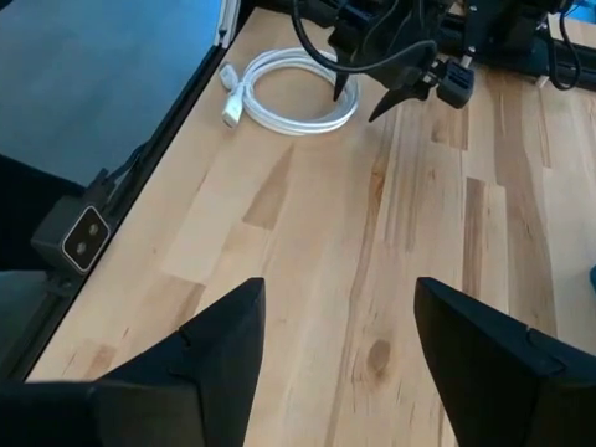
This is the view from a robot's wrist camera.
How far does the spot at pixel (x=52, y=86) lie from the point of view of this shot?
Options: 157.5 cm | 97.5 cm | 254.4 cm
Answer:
157.5 cm
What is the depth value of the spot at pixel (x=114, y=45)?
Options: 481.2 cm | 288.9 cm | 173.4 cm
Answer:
173.4 cm
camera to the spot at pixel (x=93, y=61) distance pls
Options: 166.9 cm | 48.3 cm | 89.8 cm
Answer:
166.9 cm
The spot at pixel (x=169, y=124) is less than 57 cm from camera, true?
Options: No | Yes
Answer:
Yes
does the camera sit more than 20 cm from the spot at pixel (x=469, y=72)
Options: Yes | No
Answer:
Yes
